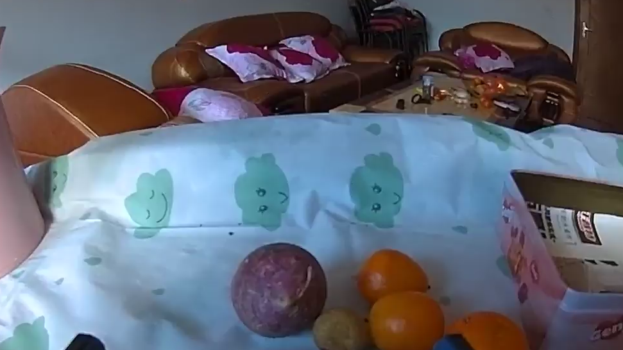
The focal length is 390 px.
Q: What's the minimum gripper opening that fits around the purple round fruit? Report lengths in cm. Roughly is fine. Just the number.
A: 5
